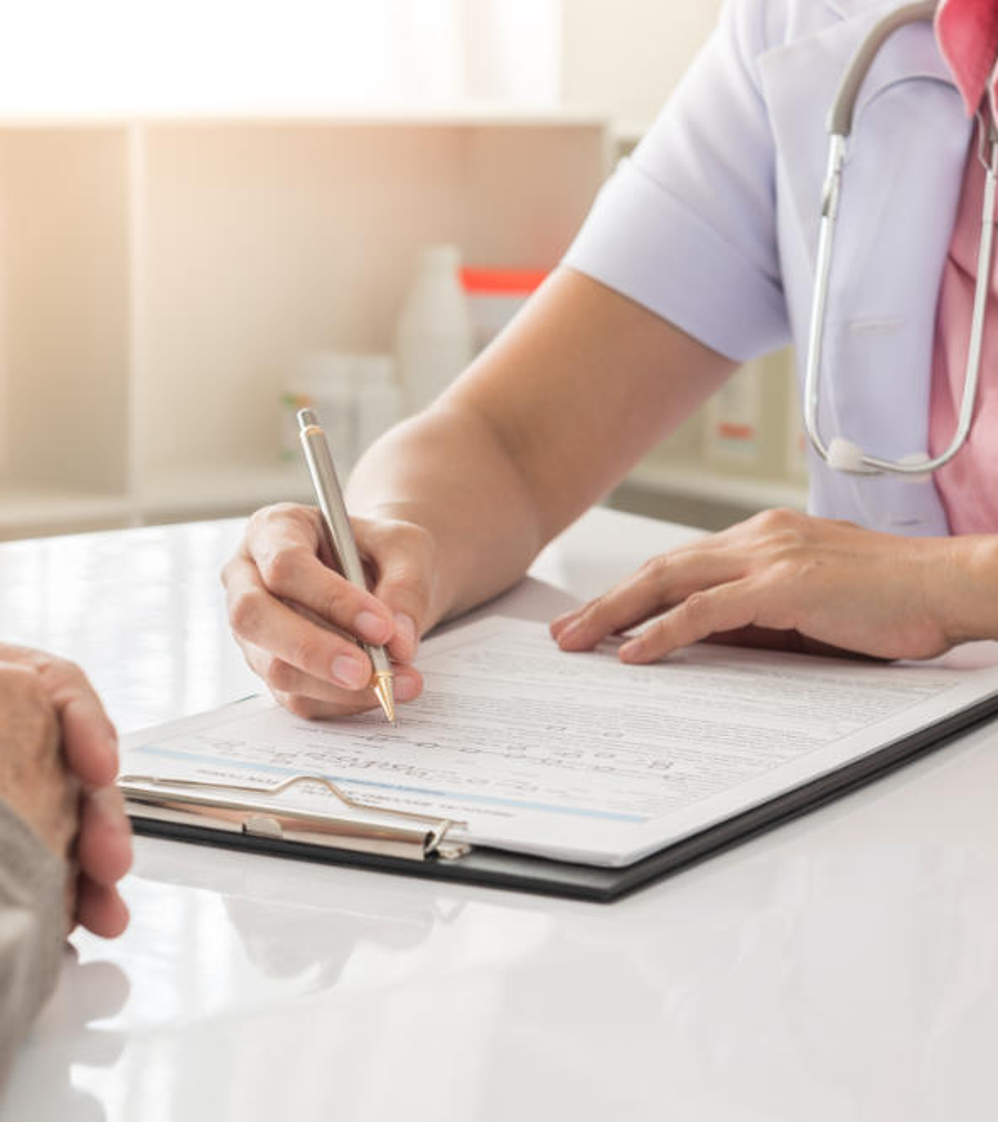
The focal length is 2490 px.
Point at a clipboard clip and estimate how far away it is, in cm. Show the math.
Location: (294, 822)
Opposite edges: (118, 785), (469, 846)
Size in the image = sqrt((469 - 118)^2 + (846 - 785)^2) = 356 px
Real size ≈ 12.3 cm
Depth = focal length * real size / size in the image = 2490 * 12.3 / 356 = 86.0 cm
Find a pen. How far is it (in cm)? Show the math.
Location: (343, 538)
Opposite edges: (302, 410), (393, 723)
Size in the image = sqrt((393 - 302)^2 + (723 - 410)^2) = 326 px
Real size ≈ 13.6 cm
Depth = focal length * real size / size in the image = 2490 * 13.6 / 326 = 103.9 cm
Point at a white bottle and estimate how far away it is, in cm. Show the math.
Location: (434, 327)
Opposite edges: (423, 406), (444, 246)
Size in the image = sqrt((444 - 423)^2 + (406 - 246)^2) = 161 px
Real size ≈ 14.9 cm
Depth = focal length * real size / size in the image = 2490 * 14.9 / 161 = 230.4 cm
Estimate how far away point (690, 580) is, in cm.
108.8
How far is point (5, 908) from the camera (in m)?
0.71
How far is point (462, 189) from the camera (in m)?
2.60
